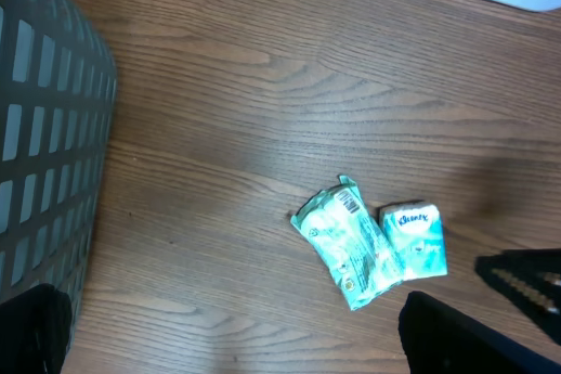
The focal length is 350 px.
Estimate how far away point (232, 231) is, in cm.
38.4
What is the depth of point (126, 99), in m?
0.365
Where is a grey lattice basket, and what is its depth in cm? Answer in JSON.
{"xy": [20, 180], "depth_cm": 17.4}
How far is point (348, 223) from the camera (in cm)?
35.6
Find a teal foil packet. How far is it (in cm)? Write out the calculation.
Position in the image: (333, 220)
Edge pixels: (317, 194), (384, 291)
Size in pixels = sqrt((384 - 317)^2 + (291 - 194)^2) = 118 px
Physical size ≈ 11.7 cm
Distance from the camera = focal length * physical size / size in pixels = 350 * 11.7 / 118 = 34.7 cm
